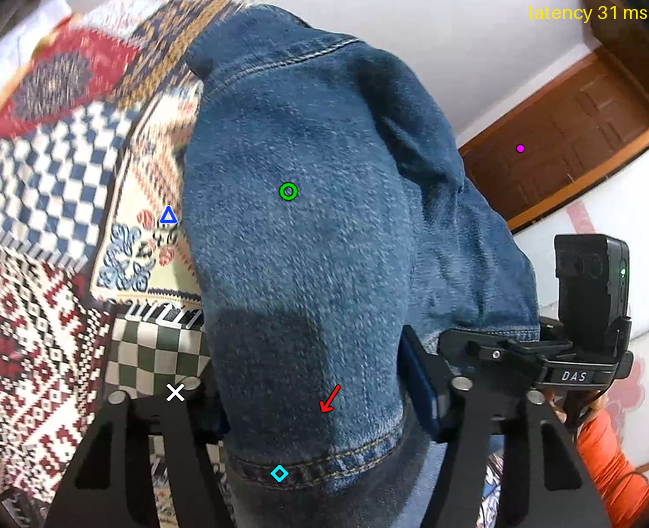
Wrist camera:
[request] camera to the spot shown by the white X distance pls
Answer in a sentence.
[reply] From where the picture was taken, the spot shown by the white X is about 0.067 metres away.
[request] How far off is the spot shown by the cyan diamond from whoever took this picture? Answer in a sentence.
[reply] The depth of the spot shown by the cyan diamond is 0.062 metres.
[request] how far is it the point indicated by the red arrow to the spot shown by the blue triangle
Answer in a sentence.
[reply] distance from the point indicated by the red arrow to the spot shown by the blue triangle is roughly 0.147 metres
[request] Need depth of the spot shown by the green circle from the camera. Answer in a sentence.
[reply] Seen from the camera, the spot shown by the green circle lies at a depth of 0.075 metres.
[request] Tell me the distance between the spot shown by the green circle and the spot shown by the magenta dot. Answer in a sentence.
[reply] The Euclidean distance from the spot shown by the green circle to the spot shown by the magenta dot measures 2.164 metres.
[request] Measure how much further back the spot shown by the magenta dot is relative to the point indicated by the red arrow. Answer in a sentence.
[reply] The distance from the camera to the spot shown by the magenta dot exceeds that to the point indicated by the red arrow by 1.380 metres.
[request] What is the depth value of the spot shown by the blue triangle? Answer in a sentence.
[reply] Looking through the camera, the spot shown by the blue triangle is about 0.148 metres away.
